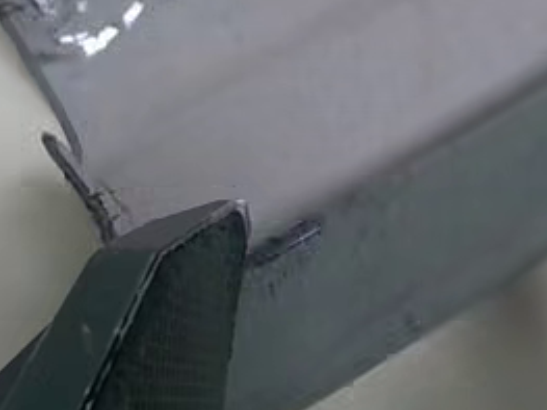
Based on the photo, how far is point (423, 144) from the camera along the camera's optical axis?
0.15m

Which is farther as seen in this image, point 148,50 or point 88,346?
point 148,50

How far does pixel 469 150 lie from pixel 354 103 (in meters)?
0.05

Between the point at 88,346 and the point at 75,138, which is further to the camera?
the point at 75,138

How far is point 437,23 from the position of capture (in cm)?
16.0

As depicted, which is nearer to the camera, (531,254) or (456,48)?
(531,254)

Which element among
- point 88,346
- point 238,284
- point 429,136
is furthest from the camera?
point 429,136

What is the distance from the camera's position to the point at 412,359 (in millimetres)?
130

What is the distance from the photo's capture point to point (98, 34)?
0.538 ft

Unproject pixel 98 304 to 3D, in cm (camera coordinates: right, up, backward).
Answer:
(-1.4, -0.8, -7.4)

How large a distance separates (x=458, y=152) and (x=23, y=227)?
81 millimetres

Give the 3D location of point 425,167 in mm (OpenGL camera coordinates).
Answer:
(21, 5, -110)

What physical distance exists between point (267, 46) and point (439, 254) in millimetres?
70

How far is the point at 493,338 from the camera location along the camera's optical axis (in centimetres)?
12.9

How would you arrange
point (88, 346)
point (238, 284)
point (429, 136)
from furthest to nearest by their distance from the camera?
point (429, 136) → point (238, 284) → point (88, 346)

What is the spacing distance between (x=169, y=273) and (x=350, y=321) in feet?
0.12

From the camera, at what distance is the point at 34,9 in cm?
16.0

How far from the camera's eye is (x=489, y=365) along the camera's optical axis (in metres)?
0.13

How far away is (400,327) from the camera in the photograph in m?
0.11

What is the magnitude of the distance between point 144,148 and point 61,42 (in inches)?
1.05

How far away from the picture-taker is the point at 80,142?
0.16 m

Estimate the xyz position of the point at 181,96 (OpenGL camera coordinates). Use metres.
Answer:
(-0.017, 0.021, -0.161)
